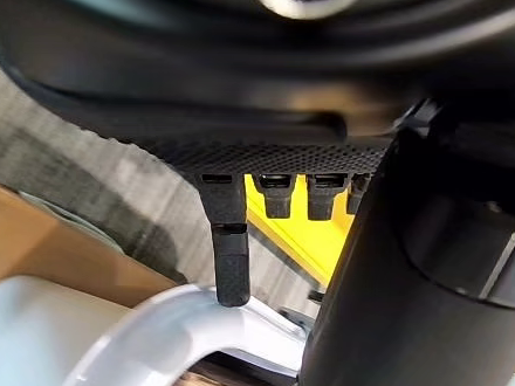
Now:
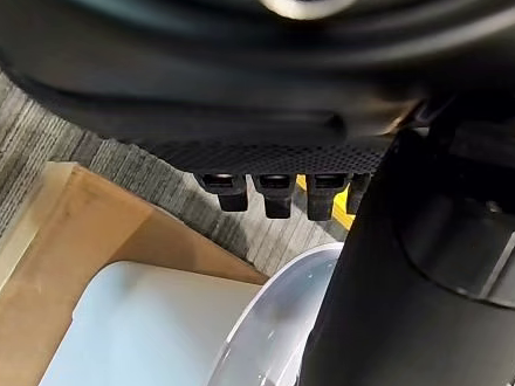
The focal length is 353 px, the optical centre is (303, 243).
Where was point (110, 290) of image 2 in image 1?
[2, 308]
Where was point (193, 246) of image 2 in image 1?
[111, 259]
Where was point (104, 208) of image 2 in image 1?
[1, 219]
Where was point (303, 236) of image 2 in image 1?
hidden
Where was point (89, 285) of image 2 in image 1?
out of view
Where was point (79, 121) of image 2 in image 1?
on the gripper
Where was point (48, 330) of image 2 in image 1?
out of view
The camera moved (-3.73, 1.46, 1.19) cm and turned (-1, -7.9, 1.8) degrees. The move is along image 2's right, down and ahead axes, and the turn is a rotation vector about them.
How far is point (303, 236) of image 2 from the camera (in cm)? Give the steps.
In image 1: hidden, so can't triangulate
Estimated depth ≈ 81.0 cm
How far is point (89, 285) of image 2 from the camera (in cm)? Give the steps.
In image 1: out of view, so can't triangulate
Estimated depth ≈ 36.1 cm
